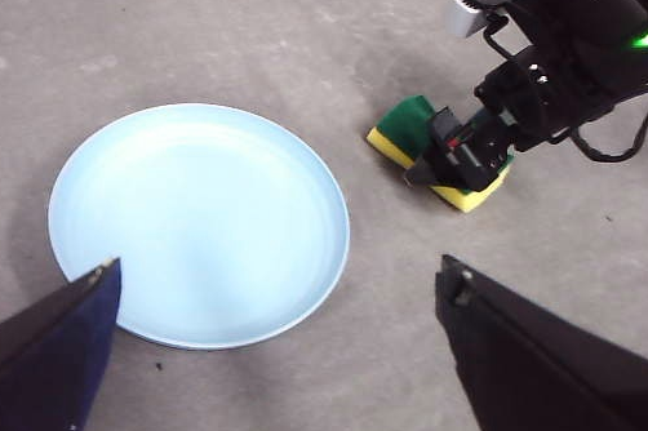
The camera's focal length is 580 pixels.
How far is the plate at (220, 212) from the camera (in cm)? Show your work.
Physical span ≈ 19.7 cm
Edges: (49, 227), (349, 227)
Span in the image = 349 - 49 = 300 px
Distance from the camera = focal length · physical span / span in the image = 580 · 19.7 / 300 = 38.1 cm
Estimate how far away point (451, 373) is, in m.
0.38
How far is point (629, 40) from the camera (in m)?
0.34
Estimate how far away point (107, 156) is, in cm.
41.9
